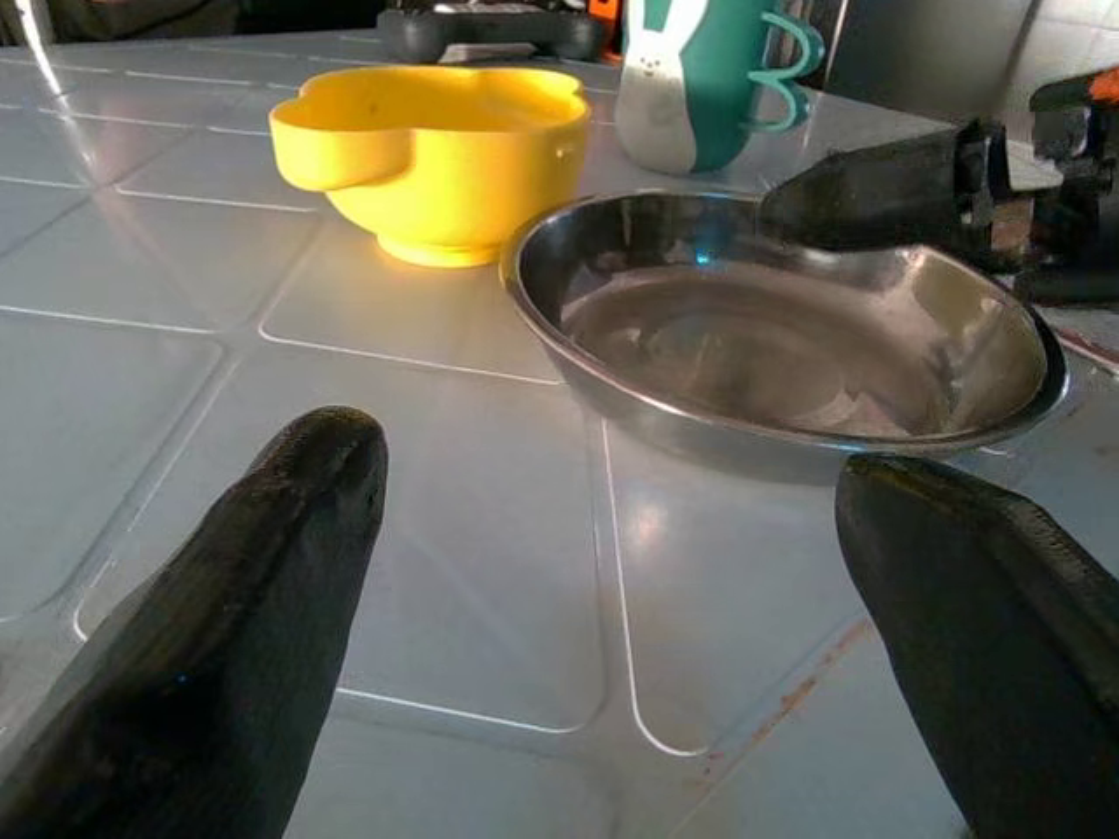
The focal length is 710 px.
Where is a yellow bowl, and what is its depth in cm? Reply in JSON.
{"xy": [437, 158], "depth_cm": 22.8}
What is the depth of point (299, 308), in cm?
23.9
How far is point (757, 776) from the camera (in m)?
0.12
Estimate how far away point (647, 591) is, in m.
0.15
